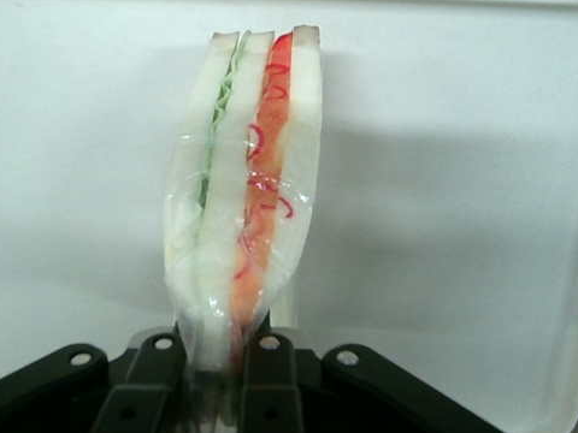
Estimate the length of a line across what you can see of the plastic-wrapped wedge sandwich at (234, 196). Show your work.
True size: about 4.5 cm
Endpoints: (166, 189), (310, 204)
Apparent size = sqrt((310 - 166)^2 + (204 - 189)^2) = 145 px
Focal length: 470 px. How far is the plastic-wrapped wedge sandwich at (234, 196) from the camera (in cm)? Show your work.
Depth = focal length * true size / apparent size = 470 * 4.5 / 145 = 14.6 cm
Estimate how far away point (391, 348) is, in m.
0.28
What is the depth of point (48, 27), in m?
0.24
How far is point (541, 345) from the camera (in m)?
0.28
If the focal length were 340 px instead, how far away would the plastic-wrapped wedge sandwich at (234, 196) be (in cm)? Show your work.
Depth = focal length * true size / apparent size = 340 * 4.5 / 145 = 10.6 cm
